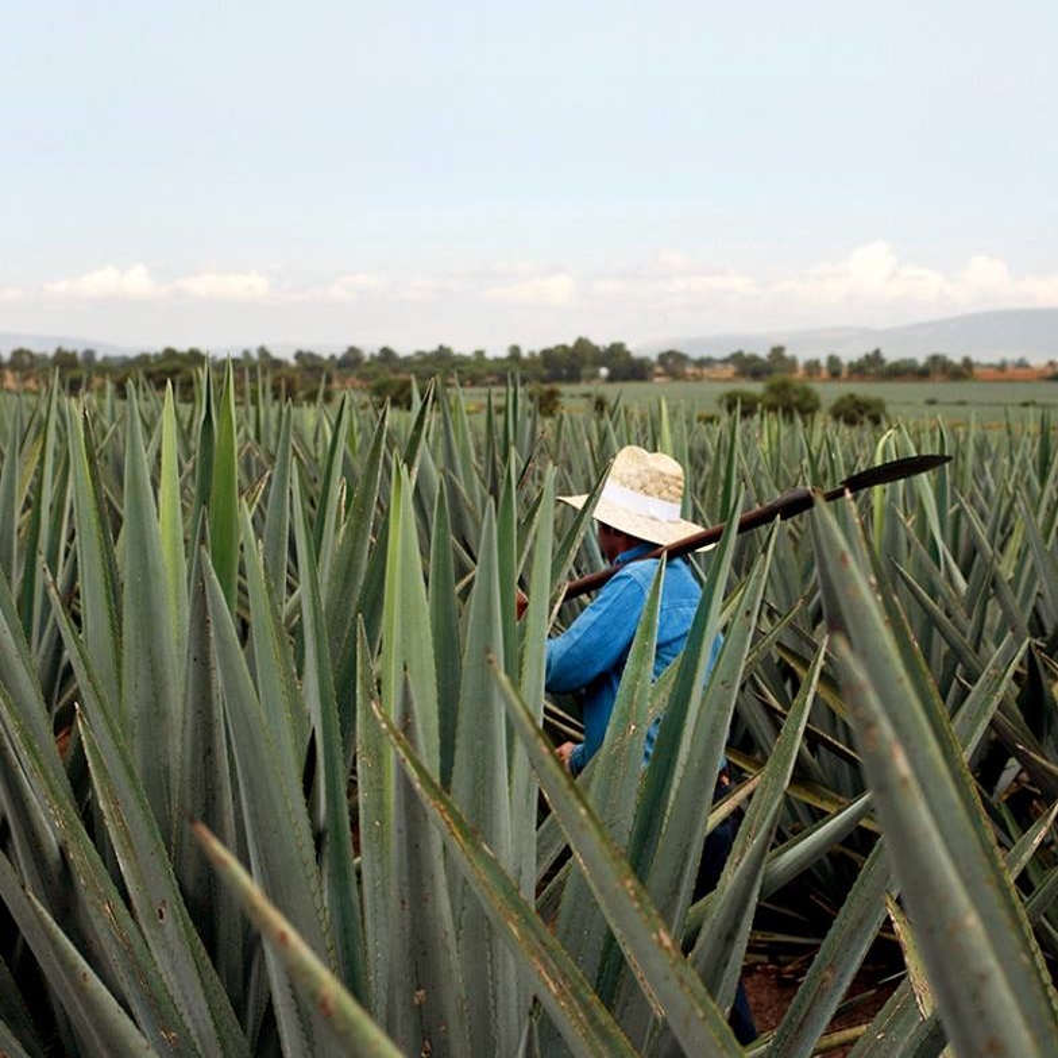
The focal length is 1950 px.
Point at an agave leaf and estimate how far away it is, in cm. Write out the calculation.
Location: (401, 823)
Endpoints: (397, 467), (417, 1046)
Size in pixels = √((417 - 397)² + (1046 - 467)²) = 579 px
True size ≈ 107.2 cm
Depth = focal length × true size / size in pixels = 1950 × 107.2 / 579 = 361.0 cm
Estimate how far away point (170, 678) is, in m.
4.099
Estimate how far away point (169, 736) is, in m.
4.116
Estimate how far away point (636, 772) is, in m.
3.872
